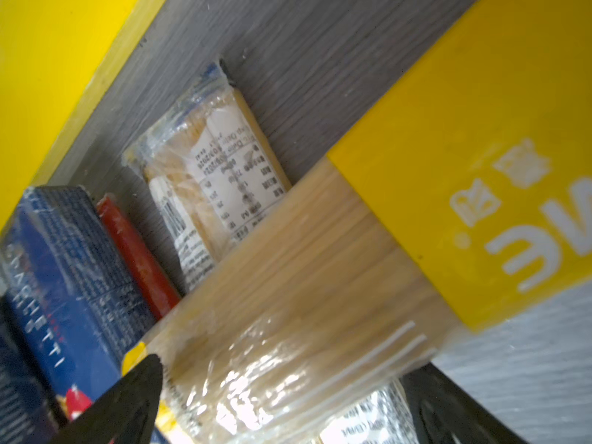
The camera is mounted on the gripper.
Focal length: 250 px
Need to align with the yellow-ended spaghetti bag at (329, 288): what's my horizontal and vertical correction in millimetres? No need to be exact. 15 to the right / 36 up
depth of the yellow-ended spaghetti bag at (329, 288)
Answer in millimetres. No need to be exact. 78
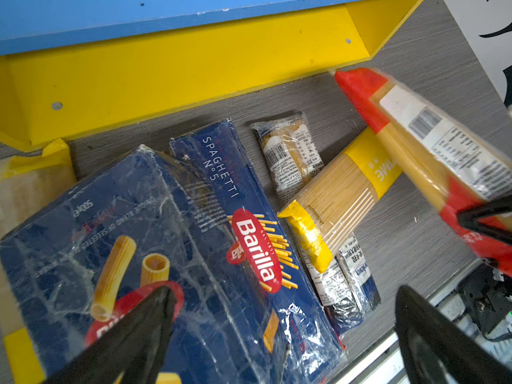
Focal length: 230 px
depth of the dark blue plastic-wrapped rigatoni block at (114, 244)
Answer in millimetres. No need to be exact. 173
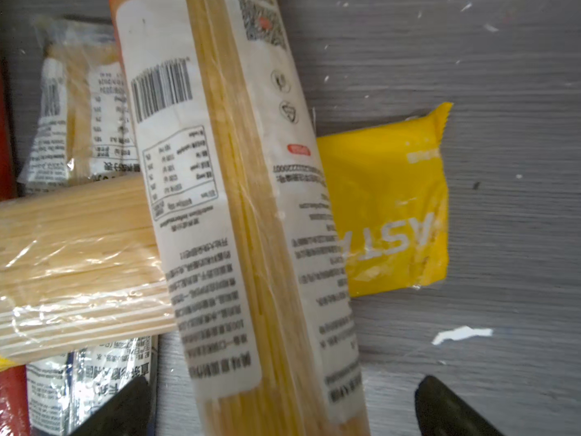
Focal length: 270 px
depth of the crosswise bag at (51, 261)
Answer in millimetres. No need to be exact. 134
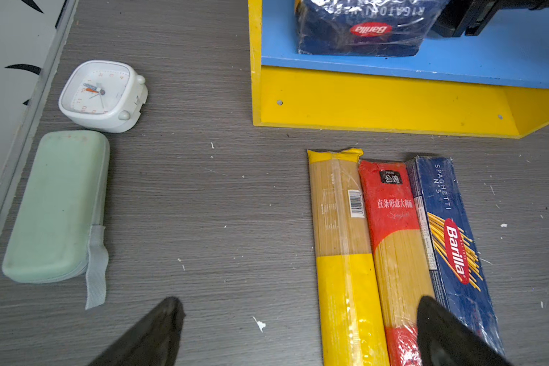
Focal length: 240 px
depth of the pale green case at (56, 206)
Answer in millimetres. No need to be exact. 281
